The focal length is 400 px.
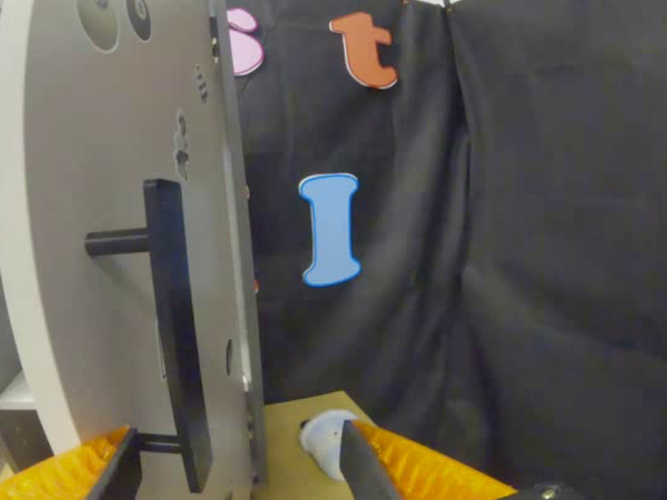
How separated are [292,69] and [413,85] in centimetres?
35.7

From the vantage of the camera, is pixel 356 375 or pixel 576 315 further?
pixel 356 375

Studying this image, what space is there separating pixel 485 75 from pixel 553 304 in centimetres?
74.2

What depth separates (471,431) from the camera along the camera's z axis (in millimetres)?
1187

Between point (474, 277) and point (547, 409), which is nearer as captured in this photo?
point (547, 409)

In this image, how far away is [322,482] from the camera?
0.68 metres

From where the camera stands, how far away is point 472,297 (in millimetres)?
1190

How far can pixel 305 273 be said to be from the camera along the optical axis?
1.03 metres

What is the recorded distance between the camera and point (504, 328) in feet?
3.58

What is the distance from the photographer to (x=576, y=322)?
0.88 m

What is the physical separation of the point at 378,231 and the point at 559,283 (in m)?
0.52

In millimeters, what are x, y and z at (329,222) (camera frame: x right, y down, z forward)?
(-7, -79, 1029)

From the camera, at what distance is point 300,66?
3.101 feet

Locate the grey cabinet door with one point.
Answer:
(81,224)

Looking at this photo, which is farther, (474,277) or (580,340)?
(474,277)

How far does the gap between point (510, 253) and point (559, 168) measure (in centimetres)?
30.9

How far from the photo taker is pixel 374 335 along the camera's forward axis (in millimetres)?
1129

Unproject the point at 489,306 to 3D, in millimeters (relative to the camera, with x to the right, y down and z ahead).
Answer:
(475, 181, 1136)
